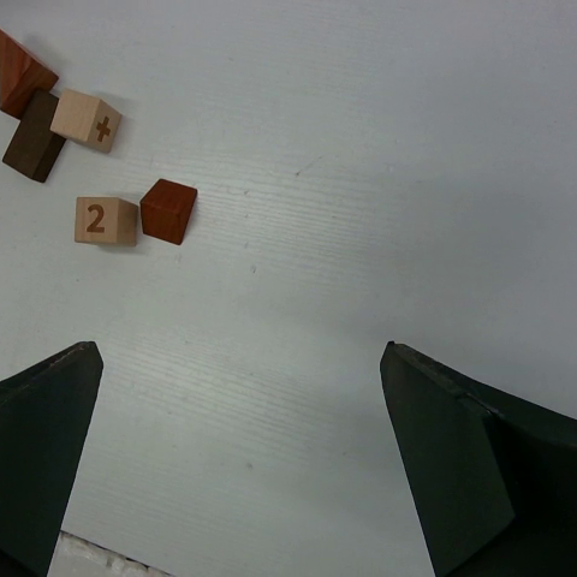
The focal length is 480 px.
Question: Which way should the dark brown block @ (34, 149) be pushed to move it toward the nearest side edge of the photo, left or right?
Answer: Left.

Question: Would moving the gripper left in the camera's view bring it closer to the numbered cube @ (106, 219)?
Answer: Yes.

